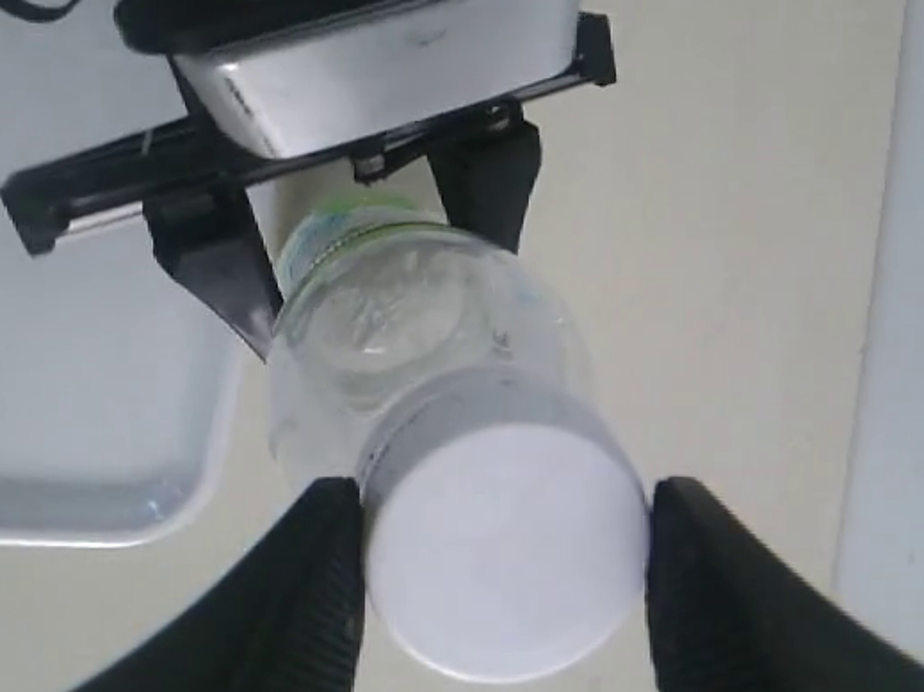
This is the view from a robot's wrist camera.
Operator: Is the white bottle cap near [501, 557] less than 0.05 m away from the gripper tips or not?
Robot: yes
